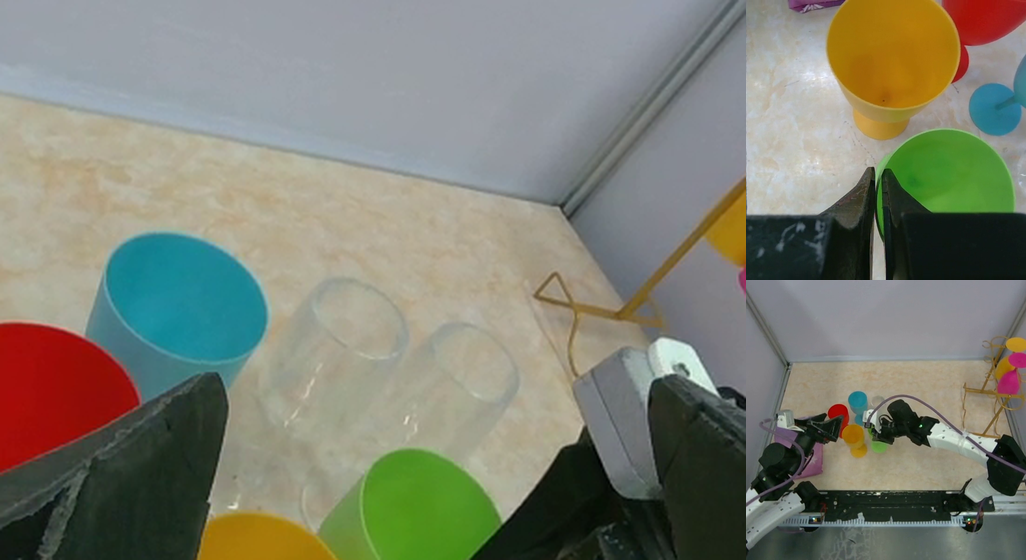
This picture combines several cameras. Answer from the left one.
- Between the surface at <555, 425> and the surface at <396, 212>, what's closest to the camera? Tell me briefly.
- Pretty sure it's the surface at <555, 425>.
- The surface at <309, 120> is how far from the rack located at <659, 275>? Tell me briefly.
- Around 43.1 centimeters, point to point.
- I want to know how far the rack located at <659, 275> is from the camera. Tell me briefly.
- About 78.9 centimeters from the camera.
